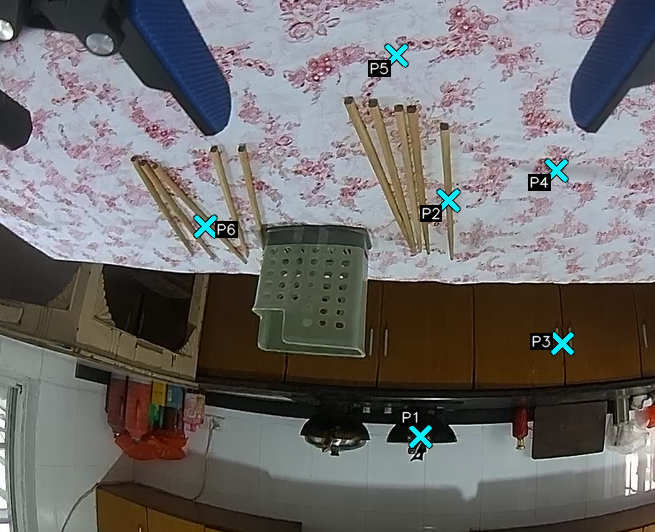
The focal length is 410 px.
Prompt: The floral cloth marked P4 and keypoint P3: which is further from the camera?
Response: Keypoint P3.

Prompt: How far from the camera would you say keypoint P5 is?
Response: 0.241 metres.

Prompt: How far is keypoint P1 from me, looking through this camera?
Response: 1.592 metres.

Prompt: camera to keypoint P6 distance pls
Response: 0.538 metres.

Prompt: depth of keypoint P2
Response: 0.402 metres.

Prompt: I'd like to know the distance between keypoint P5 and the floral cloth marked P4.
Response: 0.191 metres.

